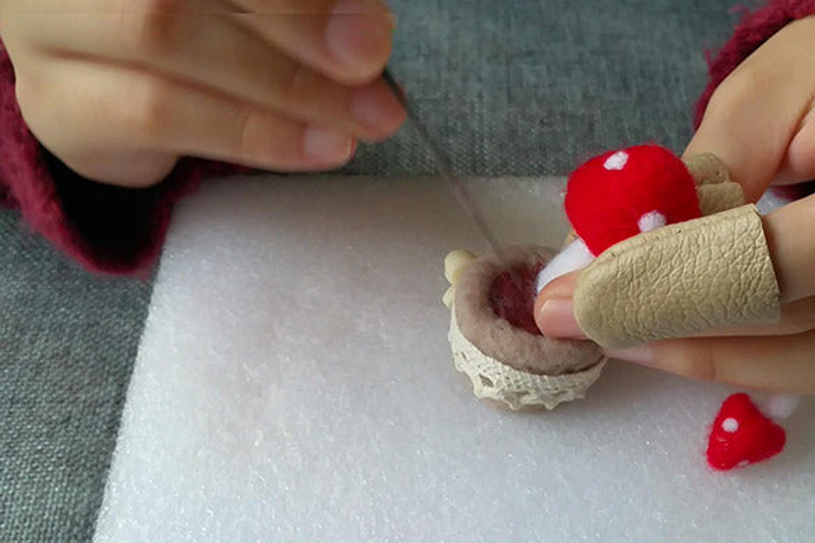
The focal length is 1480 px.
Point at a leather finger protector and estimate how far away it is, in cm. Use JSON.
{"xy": [680, 281], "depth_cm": 28.3}
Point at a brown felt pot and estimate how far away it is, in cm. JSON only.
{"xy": [512, 345], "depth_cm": 31.9}
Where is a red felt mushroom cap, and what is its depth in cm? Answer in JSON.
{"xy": [628, 194], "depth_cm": 29.6}
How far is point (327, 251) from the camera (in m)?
0.367
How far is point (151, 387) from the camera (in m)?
0.342
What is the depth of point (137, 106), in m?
0.308
